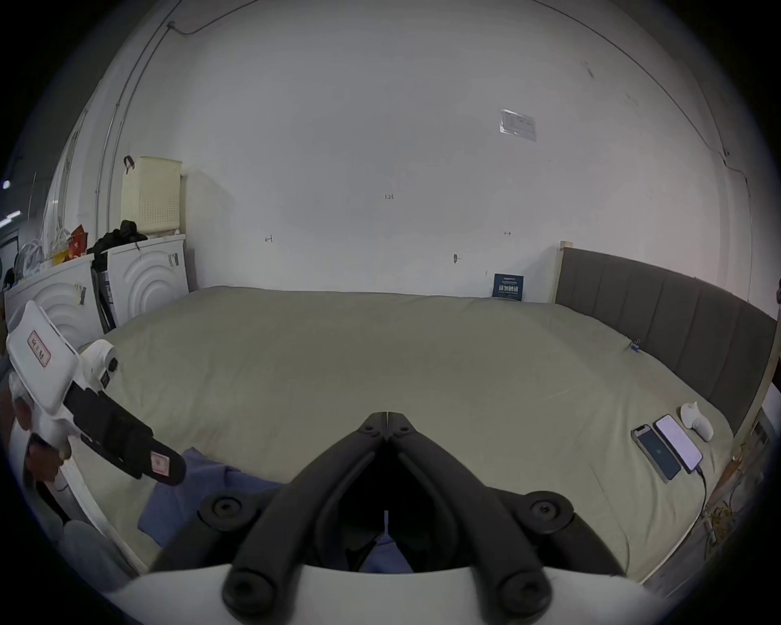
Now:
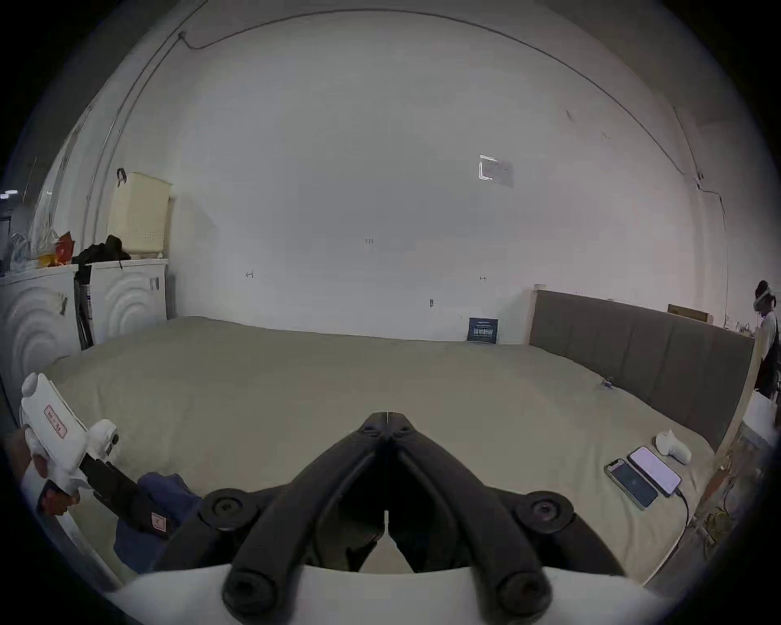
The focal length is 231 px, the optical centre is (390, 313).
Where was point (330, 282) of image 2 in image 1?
[351, 241]
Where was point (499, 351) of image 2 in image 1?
[524, 309]
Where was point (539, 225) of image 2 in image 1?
[564, 181]
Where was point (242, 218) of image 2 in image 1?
[257, 185]
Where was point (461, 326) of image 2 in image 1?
[486, 282]
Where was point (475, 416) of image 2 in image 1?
[501, 370]
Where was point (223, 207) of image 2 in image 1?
[236, 177]
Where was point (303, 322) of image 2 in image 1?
[325, 282]
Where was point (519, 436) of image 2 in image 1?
[546, 394]
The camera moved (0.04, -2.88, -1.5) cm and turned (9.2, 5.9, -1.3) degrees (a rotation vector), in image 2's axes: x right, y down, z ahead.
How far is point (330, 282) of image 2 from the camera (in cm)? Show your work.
In image 1: (351, 241)
Lens distortion: small
Without the rotation = (351, 241) rotated by (-9.2, -5.9, 1.3) degrees = (329, 278)
Disparity in y = 278 - 282 = -4 px, too small to triangulate
Depth by eye ≈ 112.0 cm
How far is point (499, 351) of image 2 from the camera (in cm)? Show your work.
In image 1: (524, 309)
Lens distortion: too large to triangulate
Depth by eye ≈ 98.5 cm
